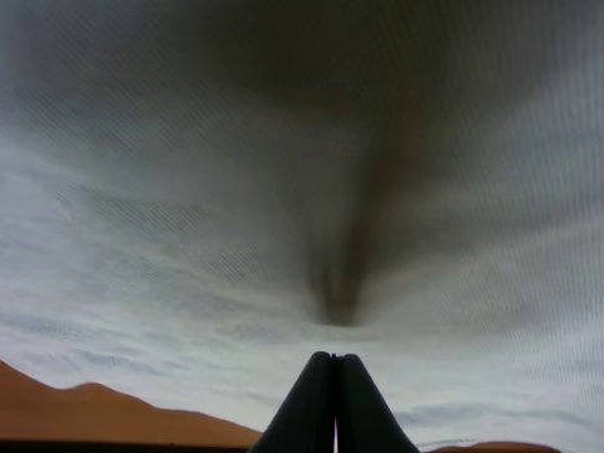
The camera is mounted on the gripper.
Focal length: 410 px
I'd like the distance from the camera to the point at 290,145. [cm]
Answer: 6.5 cm
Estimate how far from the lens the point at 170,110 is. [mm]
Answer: 63 mm
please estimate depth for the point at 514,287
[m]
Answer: 0.091 m
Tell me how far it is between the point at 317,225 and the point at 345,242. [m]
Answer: 0.007 m
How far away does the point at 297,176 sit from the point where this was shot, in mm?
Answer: 71 mm
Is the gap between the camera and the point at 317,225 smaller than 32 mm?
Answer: no
